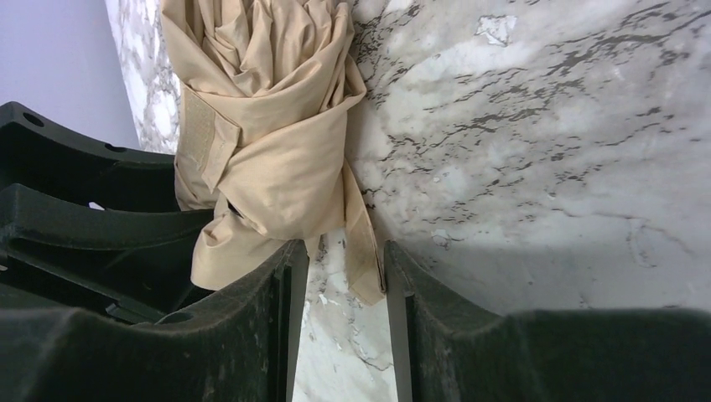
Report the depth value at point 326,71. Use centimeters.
12.7 centimeters

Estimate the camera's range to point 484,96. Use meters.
0.107 meters

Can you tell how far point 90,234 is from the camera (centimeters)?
12.3 centimeters

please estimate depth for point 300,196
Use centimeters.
14.2 centimeters

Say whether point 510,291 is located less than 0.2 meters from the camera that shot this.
Yes

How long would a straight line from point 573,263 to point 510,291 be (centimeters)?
2.2 centimeters

